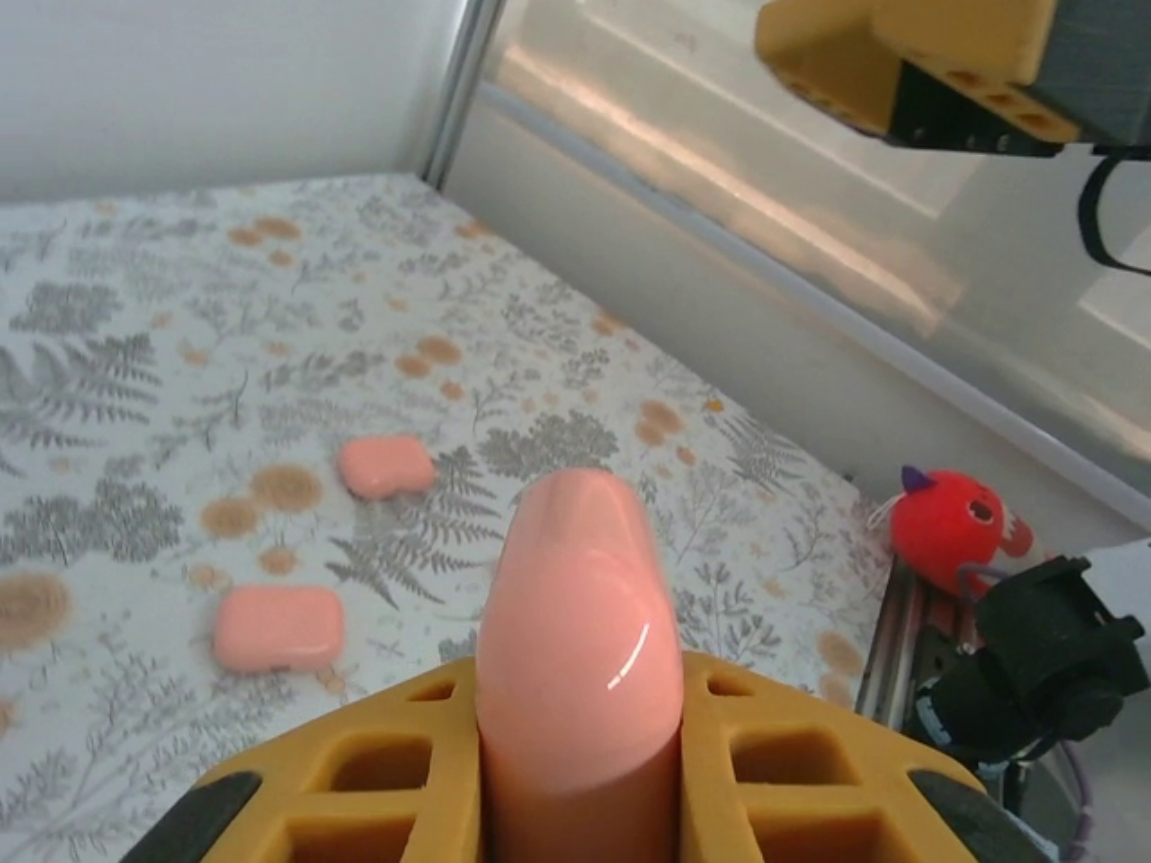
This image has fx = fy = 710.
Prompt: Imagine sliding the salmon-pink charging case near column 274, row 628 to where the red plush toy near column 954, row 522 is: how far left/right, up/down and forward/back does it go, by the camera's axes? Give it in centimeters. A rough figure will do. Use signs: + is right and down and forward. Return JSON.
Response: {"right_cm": 47, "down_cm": -2, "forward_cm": 27}

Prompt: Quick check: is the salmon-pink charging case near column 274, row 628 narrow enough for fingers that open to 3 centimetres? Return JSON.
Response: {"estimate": false}

